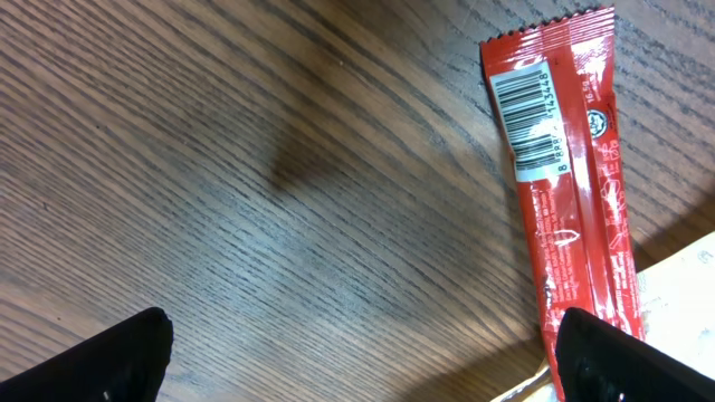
Can you tell me which is farther away, the red packet at (570, 223) or the spot at pixel (139, 293)? Answer: the spot at pixel (139, 293)
How much further from the camera does the spot at pixel (348, 245) appear to be than the spot at pixel (118, 372)? Answer: 5.8 cm
Less than 10 cm from the camera: is that where the spot at pixel (583, 369) is? Answer: yes
What's the distance from my viewpoint to the spot at pixel (127, 250)? Answer: 14.3 cm
Camera distance of the spot at pixel (25, 312)? Answer: 16.0 cm
is the spot at pixel (98, 75) further away than 30 cm from cam Answer: no
